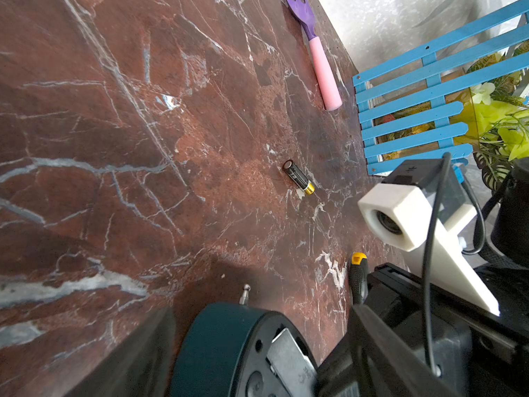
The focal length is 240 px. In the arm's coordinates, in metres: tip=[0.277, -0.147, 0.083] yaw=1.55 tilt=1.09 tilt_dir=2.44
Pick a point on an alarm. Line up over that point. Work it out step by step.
Alarm: at (215, 344)
Spot straight below the gripper: (165, 301)
Offset right in the picture ≈ 0.013 m
Offset up in the picture ≈ -0.019 m
Picture right, in the arm's axes = (cos(yaw), sin(yaw)) = (cos(1.55), sin(1.55)) = (0.021, 1.000)
Picture up, in the arm's axes = (-sin(yaw), cos(yaw)) = (-1.000, 0.021)
Move = offset right × picture right + offset up × picture up = 0.013 × (0.021, 1.000) + (-0.019) × (-1.000, 0.021) = (0.019, 0.013) m
Goal = tip + move = (0.277, -0.147) + (0.019, 0.013) = (0.296, -0.134) m
Distance to move = √(0.019² + 0.013²) = 0.023 m
Lined up already (within 0.02 m)? 0.023 ≥ 0.02, so no
